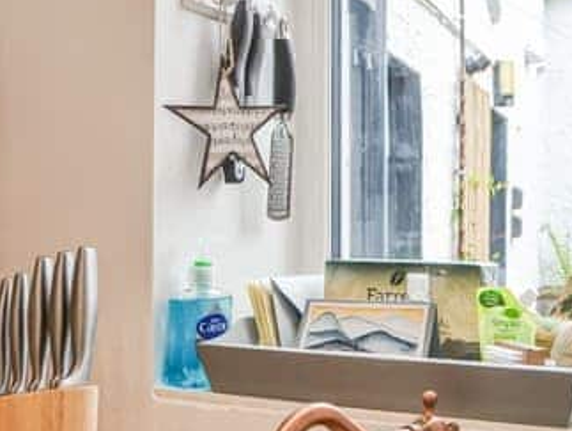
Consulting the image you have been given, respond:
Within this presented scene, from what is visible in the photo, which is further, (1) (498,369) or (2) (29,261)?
(2) (29,261)

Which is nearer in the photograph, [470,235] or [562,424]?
[562,424]

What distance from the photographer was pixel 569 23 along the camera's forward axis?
1.44 m

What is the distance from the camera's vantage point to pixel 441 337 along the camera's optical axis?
49.2 inches

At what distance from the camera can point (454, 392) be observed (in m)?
1.13

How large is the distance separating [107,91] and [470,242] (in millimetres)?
561

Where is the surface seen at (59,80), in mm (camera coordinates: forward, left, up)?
(1327, 289, 172)

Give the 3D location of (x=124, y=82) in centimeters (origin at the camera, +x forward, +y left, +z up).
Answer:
(128, 20, 16)

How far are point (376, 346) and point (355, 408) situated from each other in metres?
0.09

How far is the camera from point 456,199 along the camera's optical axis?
1.53 meters

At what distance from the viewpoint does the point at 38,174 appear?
4.40ft

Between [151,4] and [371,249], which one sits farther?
[371,249]

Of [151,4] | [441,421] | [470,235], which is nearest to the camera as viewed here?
[441,421]

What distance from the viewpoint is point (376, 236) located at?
61.6 inches

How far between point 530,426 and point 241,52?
2.00 feet

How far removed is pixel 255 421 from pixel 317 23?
65 cm

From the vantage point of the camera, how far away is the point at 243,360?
123 cm

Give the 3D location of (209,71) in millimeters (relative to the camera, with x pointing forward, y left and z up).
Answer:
(1379, 100, 188)

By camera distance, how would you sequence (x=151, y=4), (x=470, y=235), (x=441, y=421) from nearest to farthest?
(x=441, y=421)
(x=151, y=4)
(x=470, y=235)

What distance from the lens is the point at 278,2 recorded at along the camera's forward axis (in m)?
1.56

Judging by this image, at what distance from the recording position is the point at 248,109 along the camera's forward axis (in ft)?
4.48

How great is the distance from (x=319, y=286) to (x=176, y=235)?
217 mm

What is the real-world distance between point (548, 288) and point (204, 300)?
467 millimetres
